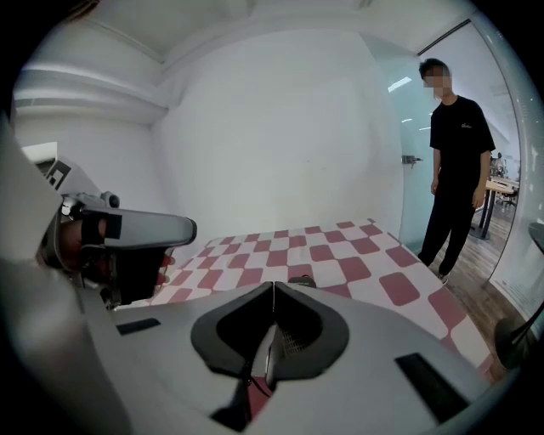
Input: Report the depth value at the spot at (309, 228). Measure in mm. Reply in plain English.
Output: I'd estimate 540 mm.
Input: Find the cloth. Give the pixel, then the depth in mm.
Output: (339, 246), 376 mm
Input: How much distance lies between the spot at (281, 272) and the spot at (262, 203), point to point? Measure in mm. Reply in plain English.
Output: It comes to 842 mm.
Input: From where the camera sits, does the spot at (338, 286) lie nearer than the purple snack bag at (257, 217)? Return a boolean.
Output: I can't answer that: there isn't a purple snack bag in the photo.
